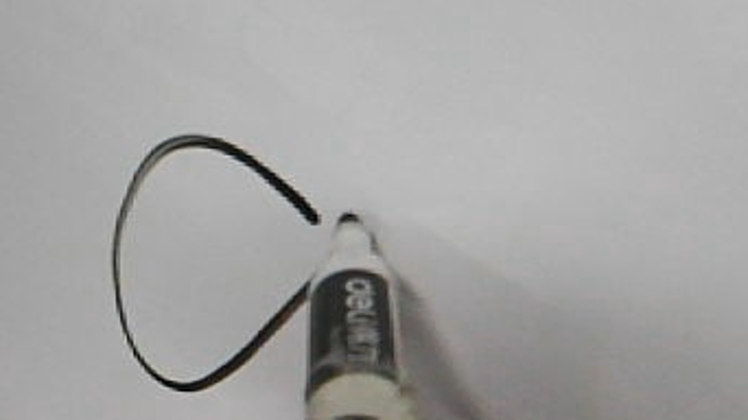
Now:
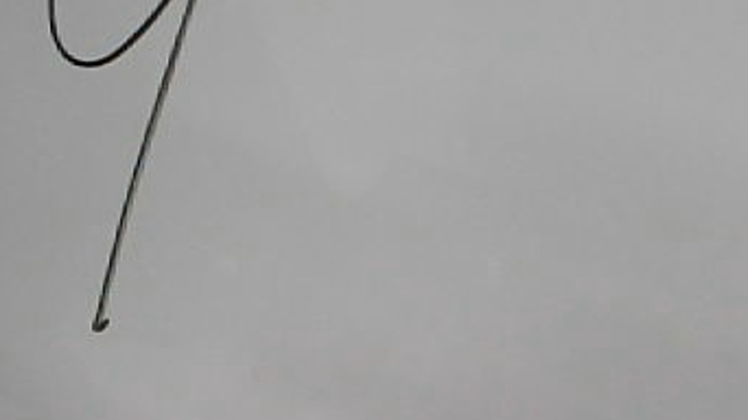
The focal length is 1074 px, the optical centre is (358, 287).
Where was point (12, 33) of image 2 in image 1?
[75, 294]
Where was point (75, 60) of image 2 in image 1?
[150, 363]
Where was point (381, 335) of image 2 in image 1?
out of view
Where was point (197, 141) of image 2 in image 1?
out of view
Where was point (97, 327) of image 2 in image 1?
out of view
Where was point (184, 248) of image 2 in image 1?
out of view
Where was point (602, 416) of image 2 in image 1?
out of view
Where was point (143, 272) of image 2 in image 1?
out of view
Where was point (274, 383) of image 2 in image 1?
out of view
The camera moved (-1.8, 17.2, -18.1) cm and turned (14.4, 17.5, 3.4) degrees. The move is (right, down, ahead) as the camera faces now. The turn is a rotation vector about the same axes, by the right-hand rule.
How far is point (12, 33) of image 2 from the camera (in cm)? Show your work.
Same point in image 1: (75, 294)
Lens distortion: small
With the camera's turn undone = (75, 294) rotated by (-14.4, -17.5, -3.4) degrees = (-332, 626)
Disparity in y = 626 - 33 = 593 px
Pixels from centre = 626 - 287 = 339 px
Depth = (focal length · move down - pixels from centre · move ahead) / disparity = (1074 · 17.2 - 339 · (-18.1)) / 593 = (18472.8 - (-6135.9)) / 593 = 24608.7 / 593 = 41.5 cm
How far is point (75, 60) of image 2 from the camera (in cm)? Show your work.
Same point in image 1: (150, 363)
Lens distortion: small
With the camera's turn undone = (150, 363) rotated by (-14.4, -17.5, -3.4) degrees = (-235, 700)
Disparity in y = 700 - 60 = 640 px
Pixels from centre = 700 - 287 = 413 px
Depth = (focal length · move down - pixels from centre · move ahead) / disparity = (1074 · 17.2 - 413 · (-18.1)) / 640 = (18472.8 - (-7475.3)) / 640 = 25948.1 / 640 = 40.5 cm
